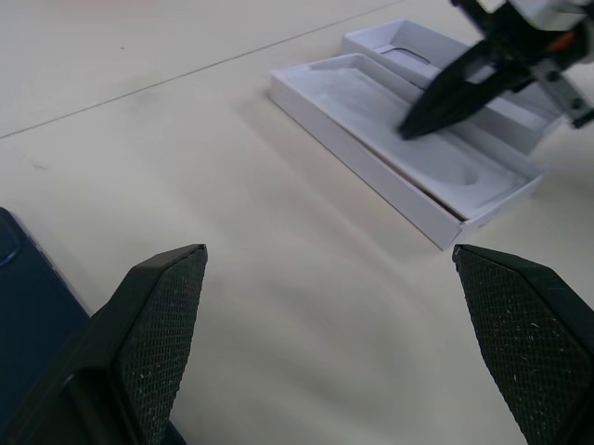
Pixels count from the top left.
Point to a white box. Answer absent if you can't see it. <372, 163>
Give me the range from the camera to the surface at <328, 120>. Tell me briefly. The surface at <328, 120> sits about 244 mm away.
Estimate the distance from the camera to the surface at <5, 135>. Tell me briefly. The depth is 228 mm.
